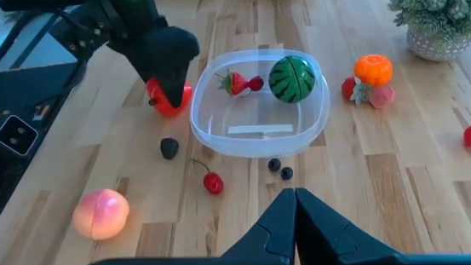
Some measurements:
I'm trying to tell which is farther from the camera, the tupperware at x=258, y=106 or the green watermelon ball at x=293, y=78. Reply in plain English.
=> Ranking the tupperware at x=258, y=106 and the green watermelon ball at x=293, y=78 by depth, the farther comes out as the tupperware.
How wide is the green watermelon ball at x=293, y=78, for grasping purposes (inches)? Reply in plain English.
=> The green watermelon ball at x=293, y=78 is approximately 2.3 in in width.
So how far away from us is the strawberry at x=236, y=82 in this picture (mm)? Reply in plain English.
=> The estimated depth of the strawberry at x=236, y=82 from the camera is 379 mm.
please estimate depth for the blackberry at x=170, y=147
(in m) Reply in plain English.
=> Measured from the camera, the blackberry at x=170, y=147 is 0.357 m away.
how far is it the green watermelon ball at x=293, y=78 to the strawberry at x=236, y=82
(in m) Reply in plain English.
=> Taking depth into account, the green watermelon ball at x=293, y=78 and the strawberry at x=236, y=82 are 0.083 m apart.
